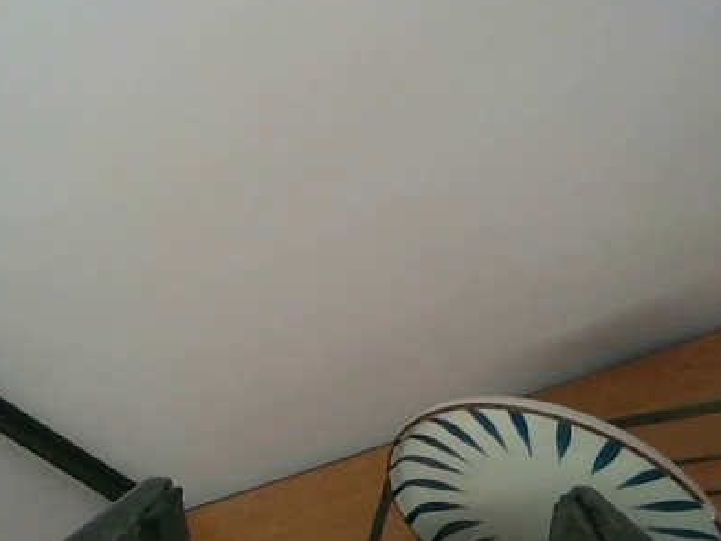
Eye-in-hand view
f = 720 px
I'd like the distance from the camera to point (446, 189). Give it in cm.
It's about 52.3 cm away.
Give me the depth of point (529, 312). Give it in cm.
Estimated at 59.0 cm.
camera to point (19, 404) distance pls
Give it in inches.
Point (19, 404) sits about 35.8 in away.
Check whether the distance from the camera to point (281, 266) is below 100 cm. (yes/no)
Yes.
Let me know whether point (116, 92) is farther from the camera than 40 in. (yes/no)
No.
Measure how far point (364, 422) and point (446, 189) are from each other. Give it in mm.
They're about 325 mm apart.
